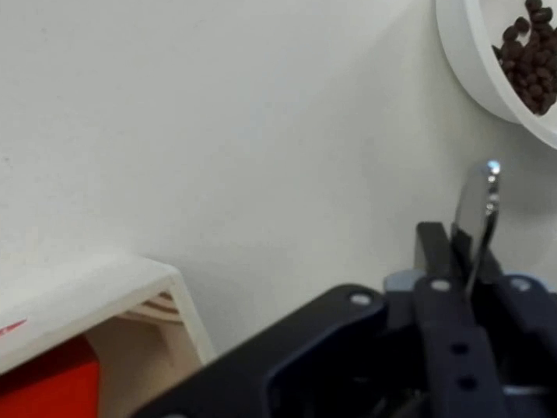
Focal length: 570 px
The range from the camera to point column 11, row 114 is 20.6 centimeters.
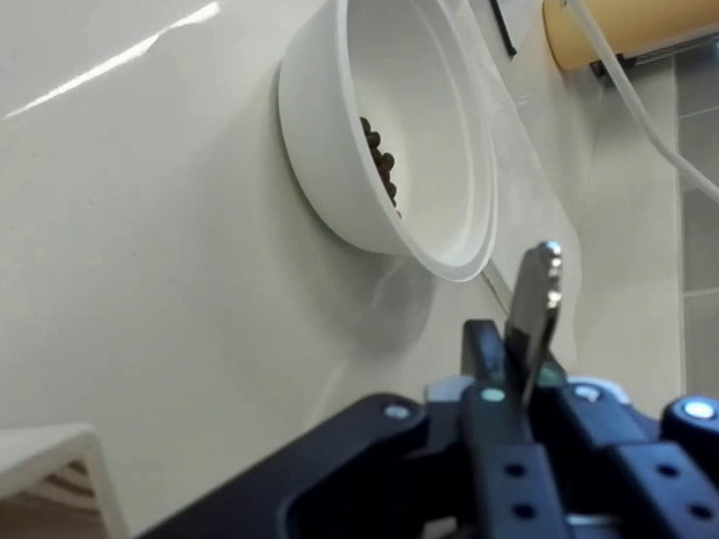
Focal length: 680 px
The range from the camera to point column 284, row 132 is 28.7 centimeters.
